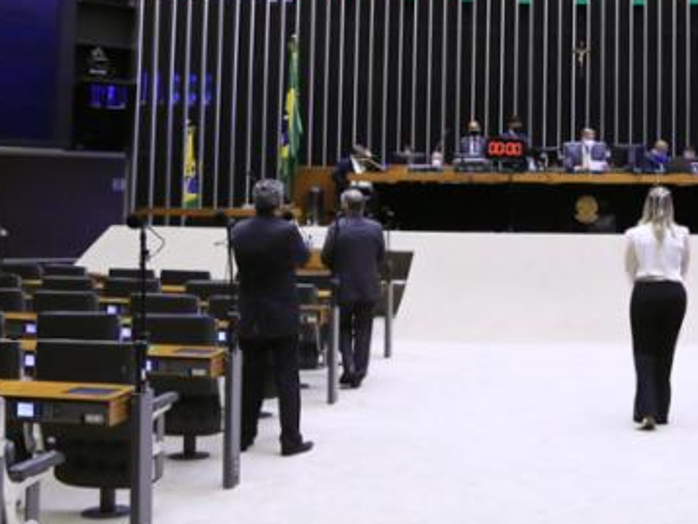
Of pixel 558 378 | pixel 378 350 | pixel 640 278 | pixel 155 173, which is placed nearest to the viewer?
pixel 640 278

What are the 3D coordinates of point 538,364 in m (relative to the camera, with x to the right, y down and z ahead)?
(1.66, 0.90, 9.40)

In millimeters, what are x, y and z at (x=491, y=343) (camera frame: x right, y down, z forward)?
(1461, 822, 11033)

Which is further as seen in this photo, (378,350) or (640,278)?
(378,350)

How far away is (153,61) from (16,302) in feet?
35.4

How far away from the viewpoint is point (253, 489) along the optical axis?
5.50 m

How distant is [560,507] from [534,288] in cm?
669

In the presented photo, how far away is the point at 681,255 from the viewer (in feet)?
20.9

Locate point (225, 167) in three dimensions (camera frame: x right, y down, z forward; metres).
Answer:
(-1.87, -1.54, 18.07)

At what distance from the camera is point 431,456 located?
5.97 m

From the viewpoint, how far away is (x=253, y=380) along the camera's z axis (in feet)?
20.4

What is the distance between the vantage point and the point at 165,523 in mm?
5023

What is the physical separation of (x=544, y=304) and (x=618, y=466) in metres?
5.78

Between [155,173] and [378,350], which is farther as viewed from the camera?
[155,173]

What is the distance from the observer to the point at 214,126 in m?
18.1

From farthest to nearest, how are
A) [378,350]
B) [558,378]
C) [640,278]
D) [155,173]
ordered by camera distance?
[155,173]
[378,350]
[558,378]
[640,278]

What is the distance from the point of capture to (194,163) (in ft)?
58.3

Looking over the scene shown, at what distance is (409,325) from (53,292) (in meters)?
4.56

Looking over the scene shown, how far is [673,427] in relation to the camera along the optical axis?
655 cm

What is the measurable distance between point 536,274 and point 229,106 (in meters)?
8.14

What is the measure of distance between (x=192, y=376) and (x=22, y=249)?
13.9 meters

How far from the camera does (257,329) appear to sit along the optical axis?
19.5ft
